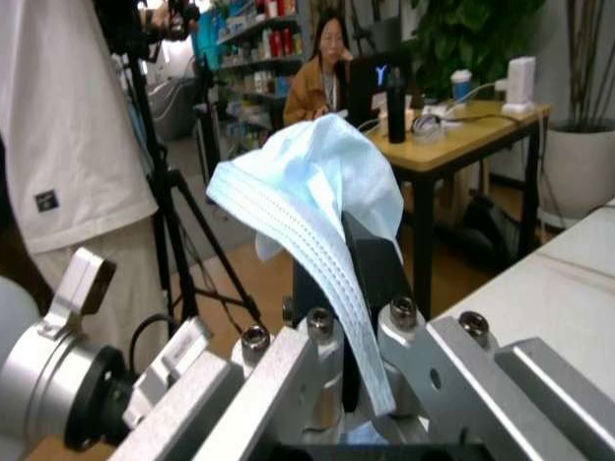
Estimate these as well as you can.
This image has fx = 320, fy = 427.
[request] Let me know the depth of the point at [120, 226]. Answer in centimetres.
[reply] 63.4 cm
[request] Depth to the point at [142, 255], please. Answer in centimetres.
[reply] 69.9 cm
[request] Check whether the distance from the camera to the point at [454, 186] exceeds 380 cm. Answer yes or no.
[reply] no
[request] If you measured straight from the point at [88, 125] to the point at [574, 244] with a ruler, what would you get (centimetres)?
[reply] 90.3 cm
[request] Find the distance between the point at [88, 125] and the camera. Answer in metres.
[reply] 0.603 m
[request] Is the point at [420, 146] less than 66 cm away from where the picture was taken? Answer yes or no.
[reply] no
